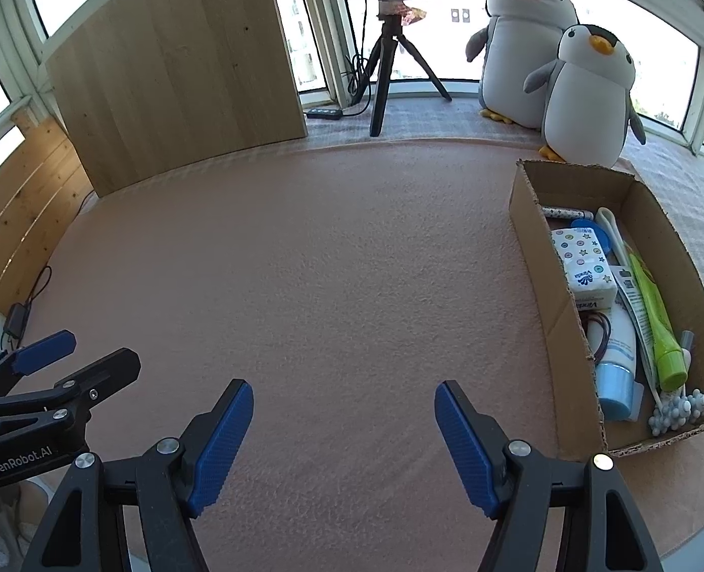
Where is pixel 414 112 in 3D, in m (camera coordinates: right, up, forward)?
(0.107, 0.296, 0.465)

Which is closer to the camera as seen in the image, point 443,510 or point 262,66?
point 443,510

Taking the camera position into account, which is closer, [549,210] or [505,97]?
[549,210]

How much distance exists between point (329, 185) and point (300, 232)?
0.082m

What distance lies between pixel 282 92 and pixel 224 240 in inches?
10.12

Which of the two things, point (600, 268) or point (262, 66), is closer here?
point (600, 268)

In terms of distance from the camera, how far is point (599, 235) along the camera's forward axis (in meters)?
0.236

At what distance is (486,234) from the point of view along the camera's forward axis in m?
0.286

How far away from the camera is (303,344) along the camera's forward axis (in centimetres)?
25.2

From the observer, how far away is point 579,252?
20.3 centimetres

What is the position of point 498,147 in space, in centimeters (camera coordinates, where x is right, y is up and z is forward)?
(20.4, 19.5, 37.1)

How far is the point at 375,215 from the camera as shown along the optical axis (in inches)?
12.74

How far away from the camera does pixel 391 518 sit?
164 mm

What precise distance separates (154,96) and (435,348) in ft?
1.956

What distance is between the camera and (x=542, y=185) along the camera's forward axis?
0.865 feet

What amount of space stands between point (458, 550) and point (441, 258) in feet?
0.793

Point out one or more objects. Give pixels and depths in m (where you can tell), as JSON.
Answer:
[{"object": "pink mat", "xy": [341, 265], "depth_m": 0.293}, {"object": "blue-capped tube", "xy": [616, 361]}, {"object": "tissue pack", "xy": [584, 260], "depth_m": 0.196}, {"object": "wooden board", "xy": [174, 73], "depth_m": 0.373}, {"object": "tripod", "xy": [384, 68], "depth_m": 0.374}, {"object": "cardboard box", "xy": [533, 255], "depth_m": 0.235}]

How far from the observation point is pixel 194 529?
0.548 ft
